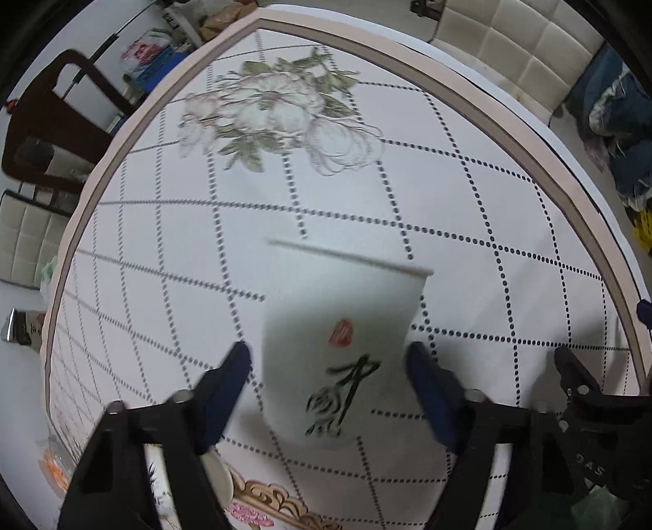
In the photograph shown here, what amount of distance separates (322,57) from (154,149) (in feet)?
0.637

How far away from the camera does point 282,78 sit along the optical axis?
186mm

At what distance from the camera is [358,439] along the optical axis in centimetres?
14.9

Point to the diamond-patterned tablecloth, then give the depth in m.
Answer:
(469,211), 0.152 m

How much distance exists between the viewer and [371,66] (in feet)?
0.570

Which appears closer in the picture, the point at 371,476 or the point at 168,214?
the point at 371,476

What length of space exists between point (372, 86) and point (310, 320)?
0.192 meters

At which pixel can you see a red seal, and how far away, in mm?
(342, 332), 158 mm

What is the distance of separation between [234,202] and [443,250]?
6.01 inches

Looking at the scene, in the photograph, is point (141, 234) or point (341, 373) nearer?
point (341, 373)

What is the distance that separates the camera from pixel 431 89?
0.534 ft

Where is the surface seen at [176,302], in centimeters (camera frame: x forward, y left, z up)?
(18.0, 12.2, -2.9)

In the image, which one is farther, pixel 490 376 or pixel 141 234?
pixel 141 234

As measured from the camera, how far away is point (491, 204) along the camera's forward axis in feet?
0.490

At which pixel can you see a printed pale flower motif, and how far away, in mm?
(275, 111), 182 mm

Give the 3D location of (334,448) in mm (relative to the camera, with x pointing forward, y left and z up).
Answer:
(150, -6, -134)

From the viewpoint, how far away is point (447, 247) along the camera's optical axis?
0.500 ft

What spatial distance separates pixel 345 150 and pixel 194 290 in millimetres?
154

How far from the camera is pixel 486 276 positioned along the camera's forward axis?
5.75 inches

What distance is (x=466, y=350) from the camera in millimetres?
144
